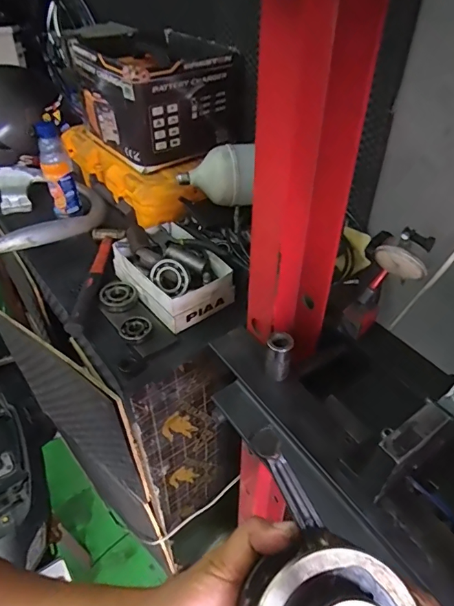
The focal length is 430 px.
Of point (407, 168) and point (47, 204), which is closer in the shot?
point (407, 168)

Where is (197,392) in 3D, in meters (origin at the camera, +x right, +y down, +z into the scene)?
(-0.055, 0.166, 0.792)

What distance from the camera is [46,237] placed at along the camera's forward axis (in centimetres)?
89.1

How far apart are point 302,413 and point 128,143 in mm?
746

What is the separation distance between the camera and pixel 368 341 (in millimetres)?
548

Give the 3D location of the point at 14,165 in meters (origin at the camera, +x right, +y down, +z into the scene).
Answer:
(-0.551, -0.356, 1.114)

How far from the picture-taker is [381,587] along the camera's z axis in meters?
0.25

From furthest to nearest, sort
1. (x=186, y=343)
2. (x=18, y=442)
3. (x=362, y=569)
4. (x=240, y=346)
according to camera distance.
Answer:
(x=18, y=442) → (x=186, y=343) → (x=240, y=346) → (x=362, y=569)

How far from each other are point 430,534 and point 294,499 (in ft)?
0.59

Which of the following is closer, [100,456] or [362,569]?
[362,569]

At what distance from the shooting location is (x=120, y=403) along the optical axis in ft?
2.33

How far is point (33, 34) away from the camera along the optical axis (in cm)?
167.5

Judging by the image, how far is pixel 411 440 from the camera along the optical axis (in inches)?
13.71

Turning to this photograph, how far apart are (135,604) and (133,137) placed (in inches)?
34.63

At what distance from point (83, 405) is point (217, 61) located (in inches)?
29.39

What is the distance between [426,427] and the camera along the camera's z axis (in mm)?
361

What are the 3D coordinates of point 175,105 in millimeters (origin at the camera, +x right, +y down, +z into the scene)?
(-106, -410, 891)

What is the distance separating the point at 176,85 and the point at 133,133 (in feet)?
0.47

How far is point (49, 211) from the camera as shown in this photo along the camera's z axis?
1.04 metres

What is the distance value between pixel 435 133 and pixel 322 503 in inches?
22.69

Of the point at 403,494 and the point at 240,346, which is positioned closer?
the point at 403,494

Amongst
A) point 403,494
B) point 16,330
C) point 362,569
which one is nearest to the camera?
point 362,569

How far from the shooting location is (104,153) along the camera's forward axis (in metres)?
1.03
